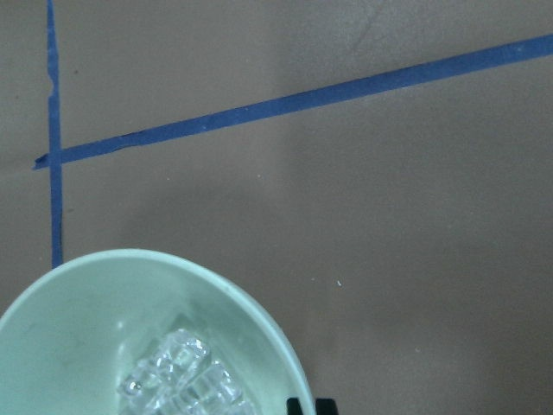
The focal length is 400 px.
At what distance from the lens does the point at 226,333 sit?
198 millimetres

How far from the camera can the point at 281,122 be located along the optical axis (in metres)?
0.225

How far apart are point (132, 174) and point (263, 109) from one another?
0.093m

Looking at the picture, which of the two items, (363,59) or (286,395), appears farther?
(363,59)

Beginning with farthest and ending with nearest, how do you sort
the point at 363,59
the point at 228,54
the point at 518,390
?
the point at 228,54 → the point at 363,59 → the point at 518,390

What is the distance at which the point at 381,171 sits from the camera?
0.206 metres

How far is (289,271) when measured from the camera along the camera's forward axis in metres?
0.215

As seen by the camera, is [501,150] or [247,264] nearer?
[501,150]

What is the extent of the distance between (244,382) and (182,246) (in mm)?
84

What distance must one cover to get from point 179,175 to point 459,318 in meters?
0.170

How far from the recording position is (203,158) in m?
0.238

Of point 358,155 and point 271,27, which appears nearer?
point 358,155

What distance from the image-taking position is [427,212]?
0.649ft

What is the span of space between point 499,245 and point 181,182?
17.4cm

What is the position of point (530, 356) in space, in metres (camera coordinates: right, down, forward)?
(0.113, 0.068, 0.179)

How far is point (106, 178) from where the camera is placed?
25.7 cm

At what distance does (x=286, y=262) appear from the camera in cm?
21.6

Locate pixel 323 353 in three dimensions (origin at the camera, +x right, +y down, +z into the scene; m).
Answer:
(0.024, 0.076, 0.206)

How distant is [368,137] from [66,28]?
0.228 meters

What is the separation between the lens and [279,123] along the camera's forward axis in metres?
0.226

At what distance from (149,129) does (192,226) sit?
0.229ft

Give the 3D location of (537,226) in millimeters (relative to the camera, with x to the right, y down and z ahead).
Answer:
(120, 9, 183)

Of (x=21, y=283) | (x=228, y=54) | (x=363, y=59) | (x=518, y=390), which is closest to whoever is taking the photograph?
(x=518, y=390)
